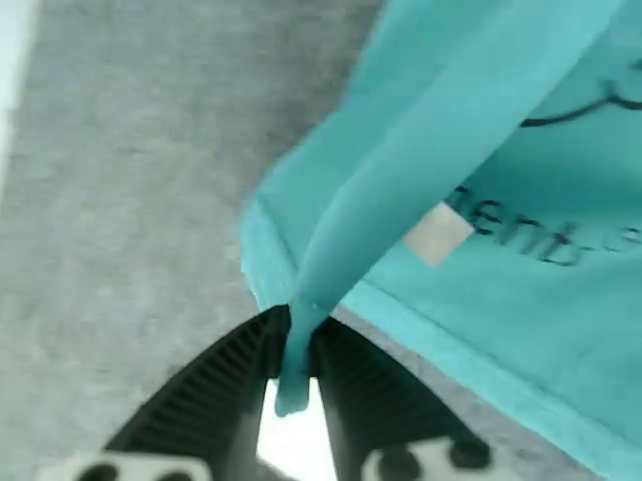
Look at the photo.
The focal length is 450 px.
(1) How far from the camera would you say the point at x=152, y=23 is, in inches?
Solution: 8.4 in.
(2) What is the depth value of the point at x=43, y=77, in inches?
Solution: Maybe 9.6 in.
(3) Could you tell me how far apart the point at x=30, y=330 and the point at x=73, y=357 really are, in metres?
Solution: Looks like 0.037 m.
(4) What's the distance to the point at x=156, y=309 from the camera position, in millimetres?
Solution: Around 241 mm.
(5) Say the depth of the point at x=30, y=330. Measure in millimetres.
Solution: I'd estimate 279 mm.
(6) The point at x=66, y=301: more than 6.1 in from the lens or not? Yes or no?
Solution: yes
